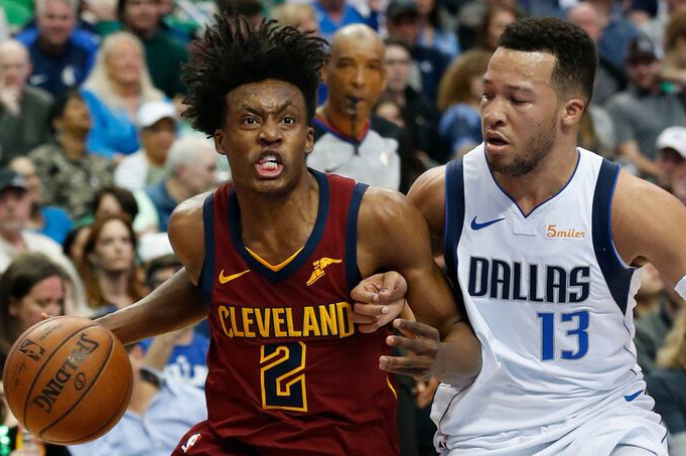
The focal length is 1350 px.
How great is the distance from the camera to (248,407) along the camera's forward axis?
4311mm

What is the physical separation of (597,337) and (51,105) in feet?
19.0

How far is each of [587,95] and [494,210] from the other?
51 cm

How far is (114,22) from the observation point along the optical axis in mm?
10956

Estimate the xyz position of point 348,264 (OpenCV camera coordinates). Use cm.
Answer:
(2, 11, 424)

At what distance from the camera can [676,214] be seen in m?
4.27

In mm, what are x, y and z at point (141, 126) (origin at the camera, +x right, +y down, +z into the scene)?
(-1377, -695, 9250)

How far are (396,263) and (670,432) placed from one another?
3.06 meters

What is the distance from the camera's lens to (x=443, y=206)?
455cm

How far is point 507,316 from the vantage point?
174 inches

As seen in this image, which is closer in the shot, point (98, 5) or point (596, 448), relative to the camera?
point (596, 448)

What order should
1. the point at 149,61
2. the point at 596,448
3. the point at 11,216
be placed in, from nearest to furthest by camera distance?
the point at 596,448 < the point at 11,216 < the point at 149,61

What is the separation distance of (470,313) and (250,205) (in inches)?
31.7

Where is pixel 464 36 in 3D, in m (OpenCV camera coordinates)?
(1.11, -1.74, 12.26)

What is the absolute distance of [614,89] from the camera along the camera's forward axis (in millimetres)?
11504

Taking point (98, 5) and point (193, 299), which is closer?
point (193, 299)

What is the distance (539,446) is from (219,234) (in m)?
1.25

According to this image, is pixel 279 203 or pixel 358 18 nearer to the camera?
pixel 279 203

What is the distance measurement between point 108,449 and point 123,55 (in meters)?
3.93

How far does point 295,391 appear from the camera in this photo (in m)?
4.24

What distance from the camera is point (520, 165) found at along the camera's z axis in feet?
14.4

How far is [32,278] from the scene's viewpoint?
6.79 m

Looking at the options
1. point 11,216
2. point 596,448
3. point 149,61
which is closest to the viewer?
point 596,448
